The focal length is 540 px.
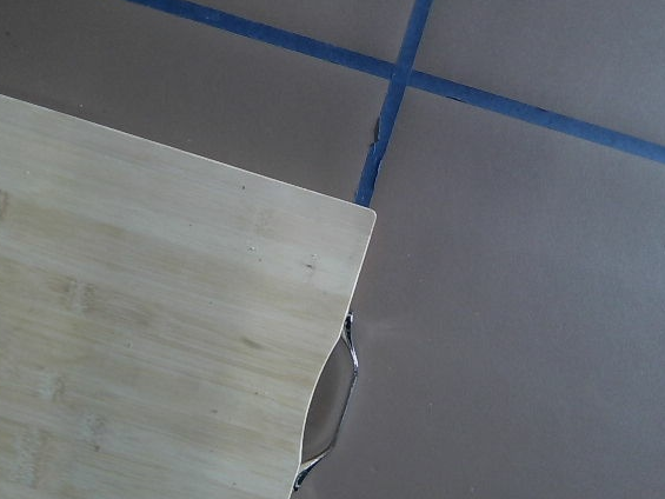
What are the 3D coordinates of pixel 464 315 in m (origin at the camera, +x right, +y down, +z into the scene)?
(0.083, 0.042, 0.346)

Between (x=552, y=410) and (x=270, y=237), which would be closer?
(x=270, y=237)

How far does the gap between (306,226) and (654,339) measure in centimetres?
23.4

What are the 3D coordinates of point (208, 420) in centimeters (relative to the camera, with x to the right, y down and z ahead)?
(-7.6, 10.5, 33.1)

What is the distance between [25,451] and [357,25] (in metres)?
0.33

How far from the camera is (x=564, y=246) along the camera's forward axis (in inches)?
13.64

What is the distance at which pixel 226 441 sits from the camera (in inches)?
13.09

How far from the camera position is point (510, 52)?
1.114 ft

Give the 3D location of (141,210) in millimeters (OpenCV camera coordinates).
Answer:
(-115, -24, 326)

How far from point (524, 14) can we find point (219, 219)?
226mm

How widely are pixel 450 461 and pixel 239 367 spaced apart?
0.487 ft

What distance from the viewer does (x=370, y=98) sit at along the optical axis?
0.34 meters

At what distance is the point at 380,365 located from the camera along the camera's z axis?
0.35 m

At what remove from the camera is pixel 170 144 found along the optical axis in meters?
0.34

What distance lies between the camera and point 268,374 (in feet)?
1.09

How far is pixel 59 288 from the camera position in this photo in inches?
12.82

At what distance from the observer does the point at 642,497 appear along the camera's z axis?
35.5cm

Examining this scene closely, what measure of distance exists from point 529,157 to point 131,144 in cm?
24.5

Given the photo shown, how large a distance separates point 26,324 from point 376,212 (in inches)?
8.81
